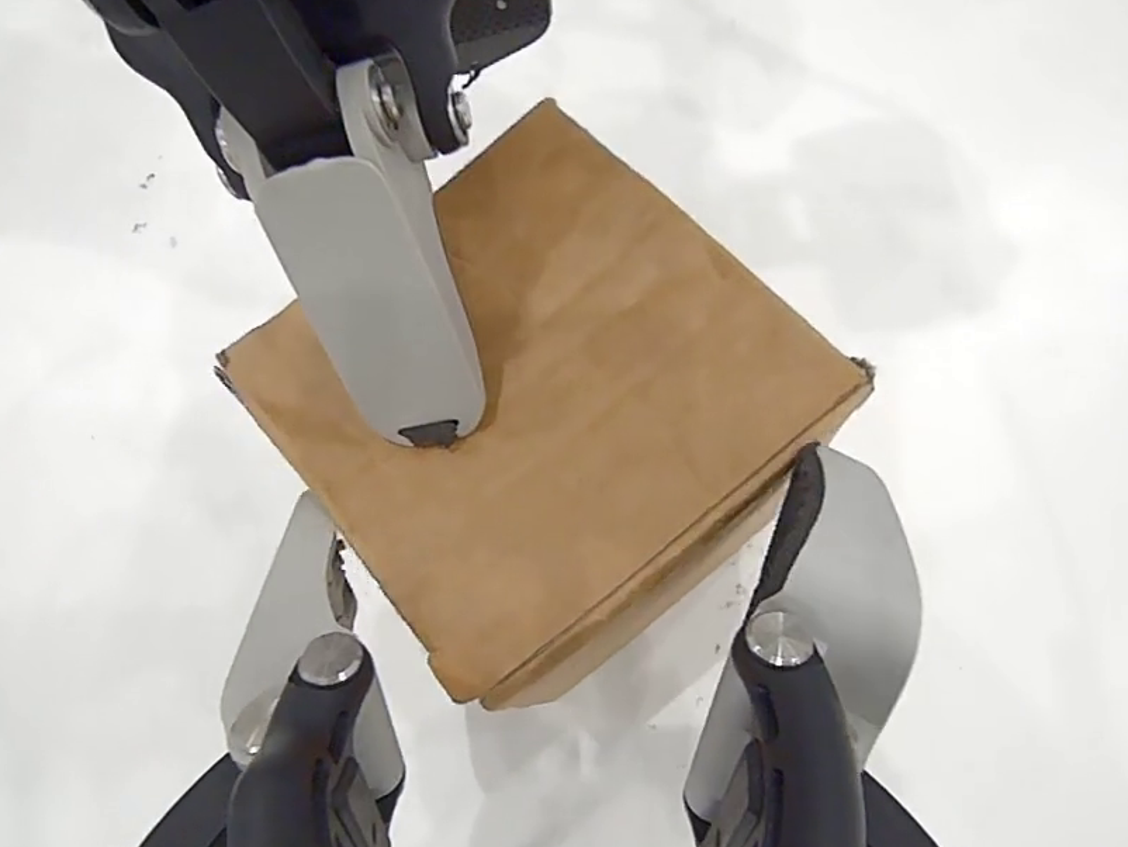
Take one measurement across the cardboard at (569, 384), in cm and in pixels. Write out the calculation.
Physical size: about 8.1 cm
Opposite edges: (357, 551), (732, 257)
Size in the image = sqrt((732 - 357)^2 + (551 - 257)^2) = 477 px
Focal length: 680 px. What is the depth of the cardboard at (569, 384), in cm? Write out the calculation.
Depth = focal length * physical size / size in the image = 680 * 8.1 / 477 = 11.5 cm
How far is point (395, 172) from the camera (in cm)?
9.0
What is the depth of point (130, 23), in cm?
6.8
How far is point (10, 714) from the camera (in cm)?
20.1
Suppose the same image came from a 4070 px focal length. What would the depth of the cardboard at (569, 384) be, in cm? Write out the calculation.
Depth = focal length * physical size / size in the image = 4070 * 8.1 / 477 = 69.1 cm
